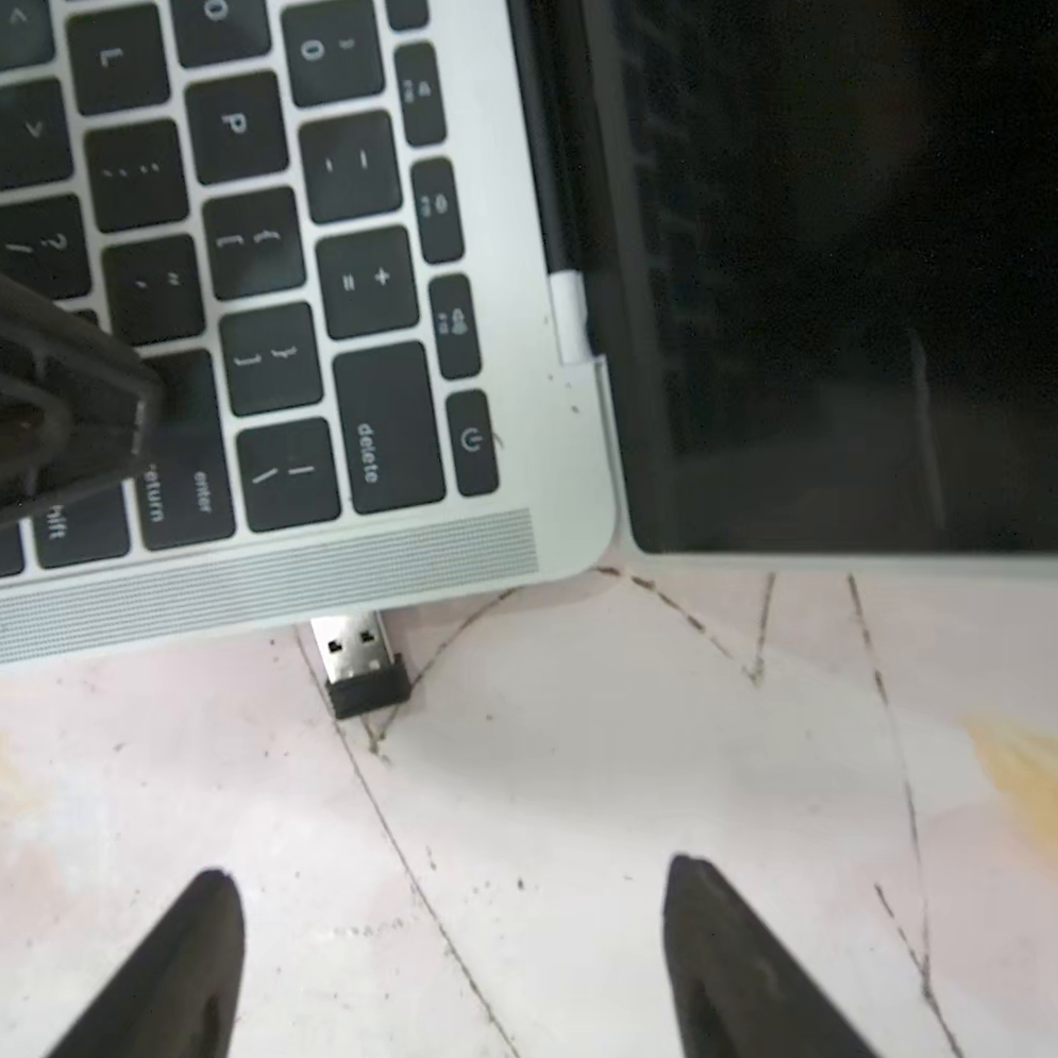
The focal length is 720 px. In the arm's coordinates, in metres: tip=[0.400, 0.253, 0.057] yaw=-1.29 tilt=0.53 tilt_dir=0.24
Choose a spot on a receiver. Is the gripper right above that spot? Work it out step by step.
Receiver: pixel (358, 665)
Going straight down, the gripper lands at: (446, 803)
Error right in the picture ≈ -0.016 m
Error up in the picture ≈ 0.024 m
Picture right, in the arm's axes = (cos(yaw), sin(yaw)) = (cos(-1.29), sin(-1.29)) = (0.277, -0.961)
Picture up, in the arm's axes = (-sin(yaw), cos(yaw)) = (0.961, 0.277)
Move = error right · picture right + error up · picture up = -0.016 · (0.277, -0.961) + 0.024 · (0.961, 0.277) = (0.019, 0.022) m
Goal = tip + move = (0.400, 0.253) + (0.019, 0.022) = (0.419, 0.275) m
Length of the move = √(0.019² + 0.022²) = 0.029 m
Lined up (within 0.02 m)? 0.029 ≥ 0.02, so no
